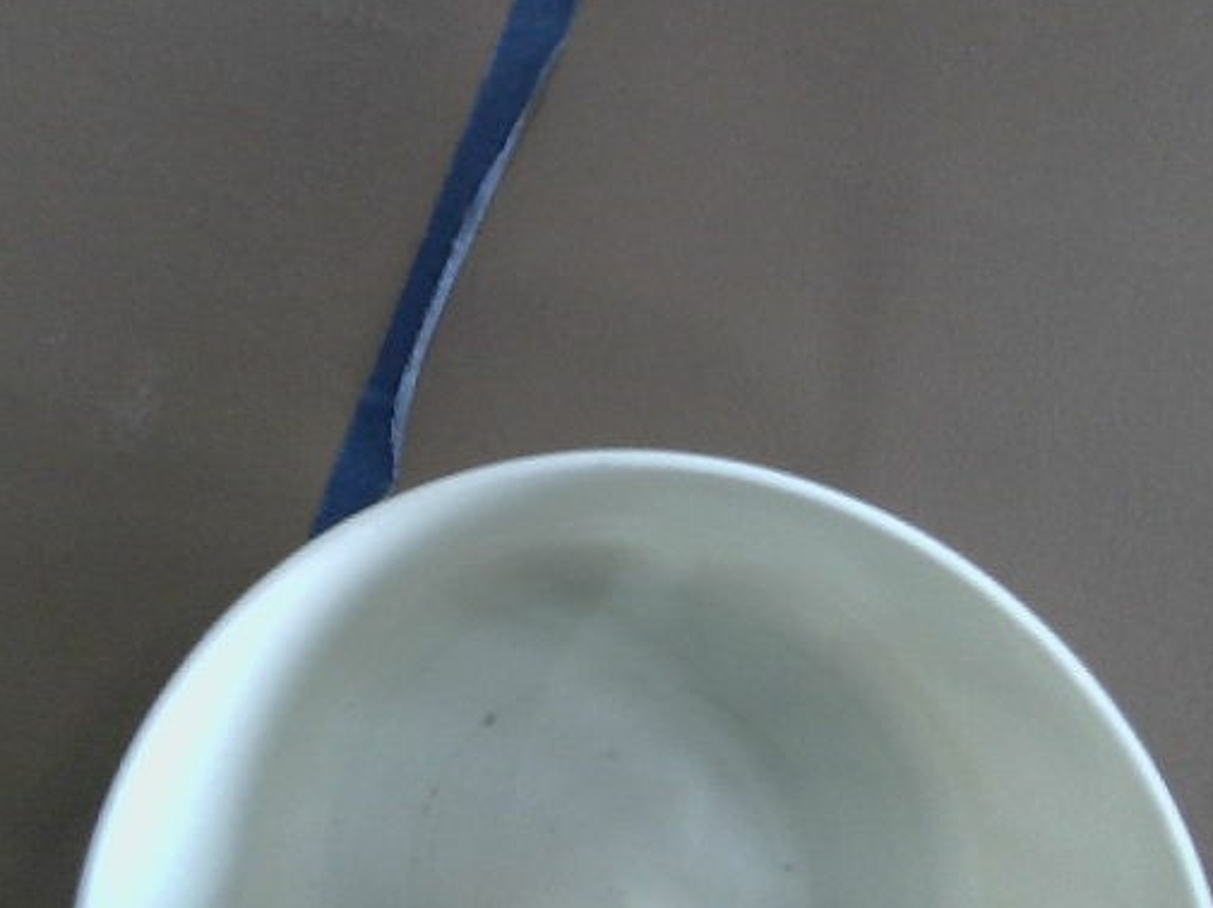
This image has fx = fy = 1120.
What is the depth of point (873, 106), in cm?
17.2
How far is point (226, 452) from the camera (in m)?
0.177
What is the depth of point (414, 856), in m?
0.163
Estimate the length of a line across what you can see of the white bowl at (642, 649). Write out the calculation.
Real size ≈ 12.4 cm
Edges: (147, 719), (1122, 719)
Size in the image = 1122 − 147 = 975 px
